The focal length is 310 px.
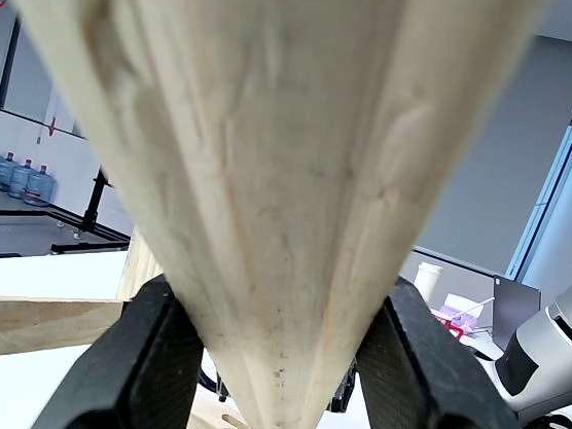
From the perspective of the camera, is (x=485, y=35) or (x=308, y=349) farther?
(x=308, y=349)

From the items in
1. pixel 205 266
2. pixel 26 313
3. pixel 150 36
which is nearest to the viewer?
pixel 150 36

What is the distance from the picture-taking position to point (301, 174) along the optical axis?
0.043 m

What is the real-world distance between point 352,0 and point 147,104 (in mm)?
25

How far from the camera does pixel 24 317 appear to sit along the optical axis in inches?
5.52

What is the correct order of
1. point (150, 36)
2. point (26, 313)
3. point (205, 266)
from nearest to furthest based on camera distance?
point (150, 36), point (205, 266), point (26, 313)

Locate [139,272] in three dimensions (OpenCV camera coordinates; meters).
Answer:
(-0.100, 0.040, 0.211)

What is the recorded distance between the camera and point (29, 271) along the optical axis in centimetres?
48.8

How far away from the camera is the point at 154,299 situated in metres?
0.067

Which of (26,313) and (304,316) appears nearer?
(304,316)

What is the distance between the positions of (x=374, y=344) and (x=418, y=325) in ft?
0.041

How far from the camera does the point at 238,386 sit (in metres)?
0.089

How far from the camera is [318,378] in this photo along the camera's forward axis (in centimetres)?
8.1

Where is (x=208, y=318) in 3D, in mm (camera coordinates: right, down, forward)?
(-17, 23, 66)

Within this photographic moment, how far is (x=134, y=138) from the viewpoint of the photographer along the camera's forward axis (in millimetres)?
41

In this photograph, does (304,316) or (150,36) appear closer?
(150,36)

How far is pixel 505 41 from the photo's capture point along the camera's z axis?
35 millimetres

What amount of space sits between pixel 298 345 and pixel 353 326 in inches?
0.51

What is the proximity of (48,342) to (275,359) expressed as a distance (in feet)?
0.463

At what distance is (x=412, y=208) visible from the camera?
0.048 m

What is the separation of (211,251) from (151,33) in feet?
0.102

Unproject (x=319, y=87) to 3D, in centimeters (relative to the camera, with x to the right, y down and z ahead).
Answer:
(0.4, -1.4, 3.7)

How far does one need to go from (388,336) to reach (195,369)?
0.157ft
